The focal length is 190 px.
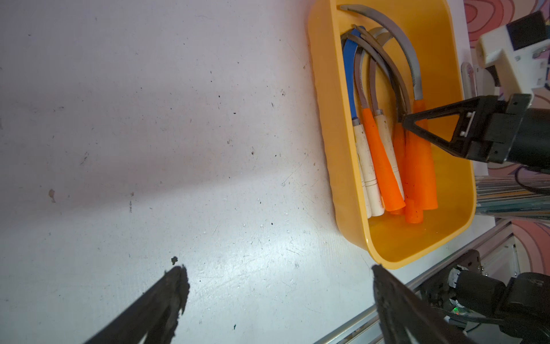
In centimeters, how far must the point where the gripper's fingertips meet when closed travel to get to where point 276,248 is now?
15.1

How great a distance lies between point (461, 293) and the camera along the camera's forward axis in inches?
13.70

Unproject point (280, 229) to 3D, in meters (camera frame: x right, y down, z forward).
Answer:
(0.006, 0.071, 0.243)

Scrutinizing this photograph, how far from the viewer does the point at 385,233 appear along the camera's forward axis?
0.923ft

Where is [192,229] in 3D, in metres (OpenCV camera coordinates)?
(-0.088, 0.059, 0.203)

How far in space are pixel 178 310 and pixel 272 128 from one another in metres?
0.20

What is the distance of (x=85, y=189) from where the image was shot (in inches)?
6.68

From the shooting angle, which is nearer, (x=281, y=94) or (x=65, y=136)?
(x=65, y=136)

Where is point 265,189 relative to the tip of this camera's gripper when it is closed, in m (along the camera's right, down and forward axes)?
(-0.012, -0.027, 0.143)

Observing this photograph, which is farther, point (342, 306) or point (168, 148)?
point (342, 306)

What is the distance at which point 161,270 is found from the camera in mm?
190

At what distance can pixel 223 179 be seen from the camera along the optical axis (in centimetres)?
21.9

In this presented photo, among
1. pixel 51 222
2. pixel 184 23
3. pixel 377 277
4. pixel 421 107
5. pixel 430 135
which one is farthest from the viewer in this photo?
pixel 421 107

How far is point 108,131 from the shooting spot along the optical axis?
178 millimetres

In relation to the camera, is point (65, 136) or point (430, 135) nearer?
point (65, 136)

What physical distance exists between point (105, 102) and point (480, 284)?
0.59 meters

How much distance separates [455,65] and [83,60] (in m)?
0.48

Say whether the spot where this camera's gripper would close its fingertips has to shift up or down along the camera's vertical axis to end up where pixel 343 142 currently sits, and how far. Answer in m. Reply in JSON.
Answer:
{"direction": "up", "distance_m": 0.078}

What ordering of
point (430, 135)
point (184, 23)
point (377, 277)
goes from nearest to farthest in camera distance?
point (377, 277), point (184, 23), point (430, 135)

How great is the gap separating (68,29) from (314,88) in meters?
0.26

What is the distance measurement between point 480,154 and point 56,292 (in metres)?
0.44

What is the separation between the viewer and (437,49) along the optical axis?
1.053 feet

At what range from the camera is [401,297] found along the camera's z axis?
73 mm

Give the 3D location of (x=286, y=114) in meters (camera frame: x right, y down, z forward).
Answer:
(0.014, -0.068, 0.255)

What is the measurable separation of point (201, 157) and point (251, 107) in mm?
82

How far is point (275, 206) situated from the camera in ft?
0.80

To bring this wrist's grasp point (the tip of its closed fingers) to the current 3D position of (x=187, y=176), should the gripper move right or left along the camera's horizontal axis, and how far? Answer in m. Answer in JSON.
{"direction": "left", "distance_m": 0.094}
